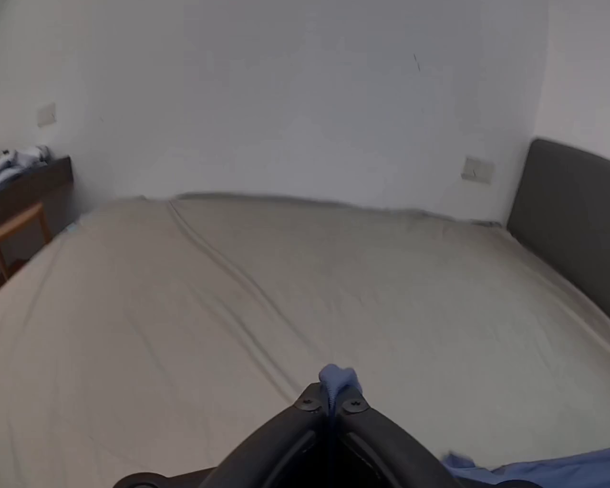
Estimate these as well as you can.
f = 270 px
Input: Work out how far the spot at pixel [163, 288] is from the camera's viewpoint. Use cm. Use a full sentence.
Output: Seen from the camera, the spot at pixel [163, 288] lies at a depth of 58.2 centimeters.
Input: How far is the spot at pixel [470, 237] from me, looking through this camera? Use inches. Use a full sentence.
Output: From the lens, the spot at pixel [470, 237] is about 39.1 inches away.
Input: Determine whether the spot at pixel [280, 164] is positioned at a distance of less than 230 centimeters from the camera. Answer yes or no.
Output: Yes.
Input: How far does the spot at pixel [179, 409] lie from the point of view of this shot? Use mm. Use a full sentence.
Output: The estimated depth of the spot at pixel [179, 409] from the camera is 333 millimeters.
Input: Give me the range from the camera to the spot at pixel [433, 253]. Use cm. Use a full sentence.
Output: The distance from the camera to the spot at pixel [433, 253] is 82.6 centimeters.
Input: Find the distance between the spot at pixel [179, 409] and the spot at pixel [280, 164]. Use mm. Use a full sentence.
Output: The vector from the spot at pixel [179, 409] to the spot at pixel [280, 164] has a length of 958 millimeters.
